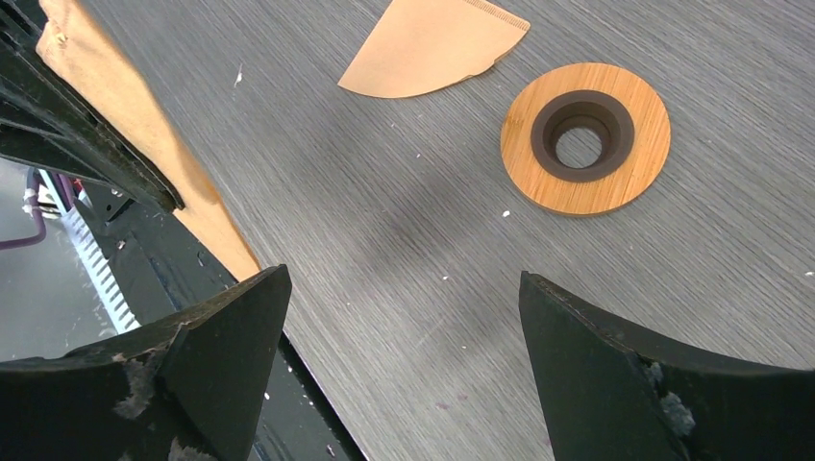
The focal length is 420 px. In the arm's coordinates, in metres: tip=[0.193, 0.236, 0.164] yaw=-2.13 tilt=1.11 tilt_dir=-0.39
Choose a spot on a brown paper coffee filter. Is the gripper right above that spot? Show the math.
Brown paper coffee filter: at (436, 40)
Spot straight below the gripper: (473, 297)
Offset right in the image ~ -0.022 m
Offset up in the image ~ 0.200 m
Image right, in the arm's axes = (cos(yaw), sin(yaw)) = (cos(-2.13), sin(-2.13)) = (-0.531, -0.848)
Image up, in the arm's axes = (-sin(yaw), cos(yaw)) = (0.848, -0.531)
Move = offset right * image right + offset up * image up = -0.022 * (-0.531, -0.848) + 0.200 * (0.848, -0.531) = (0.181, -0.088) m
New position = tip + move = (0.193, 0.236) + (0.181, -0.088) = (0.374, 0.148) m
Distance to move = sqrt(0.181**2 + (-0.088)**2) = 0.201 m
Lined up (within 0.02 m)? 0.201 >= 0.02, so no
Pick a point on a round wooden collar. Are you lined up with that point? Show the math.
Round wooden collar: at (589, 95)
Spot straight below the gripper: (473, 297)
Offset right in the image ~ 0.082 m
Offset up in the image ~ 0.125 m
Image right, in the arm's axes = (cos(yaw), sin(yaw)) = (cos(-2.13), sin(-2.13)) = (-0.531, -0.848)
Image up, in the arm's axes = (-sin(yaw), cos(yaw)) = (0.848, -0.531)
Move = offset right * image right + offset up * image up = 0.082 * (-0.531, -0.848) + 0.125 * (0.848, -0.531) = (0.062, -0.136) m
New position = tip + move = (0.193, 0.236) + (0.062, -0.136) = (0.255, 0.100) m
Distance to move = sqrt(0.062**2 + (-0.136)**2) = 0.149 m
Lined up (within 0.02 m)? 0.149 >= 0.02, so no
